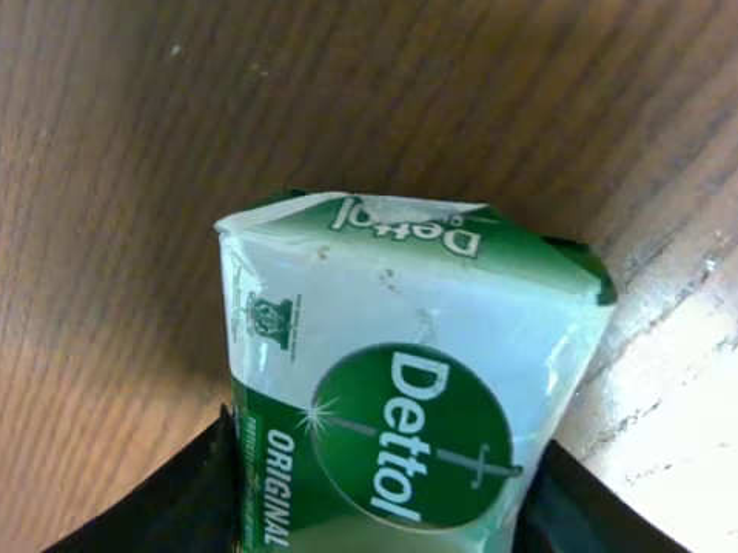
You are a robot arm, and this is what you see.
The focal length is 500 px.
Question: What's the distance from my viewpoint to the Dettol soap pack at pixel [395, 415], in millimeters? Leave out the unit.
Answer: 69

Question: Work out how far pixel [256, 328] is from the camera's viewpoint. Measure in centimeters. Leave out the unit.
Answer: 7.1

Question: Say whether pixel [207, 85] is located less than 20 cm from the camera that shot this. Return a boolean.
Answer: True

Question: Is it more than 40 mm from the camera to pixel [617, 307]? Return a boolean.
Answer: True

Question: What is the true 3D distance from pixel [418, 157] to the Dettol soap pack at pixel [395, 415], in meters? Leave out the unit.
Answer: 0.043

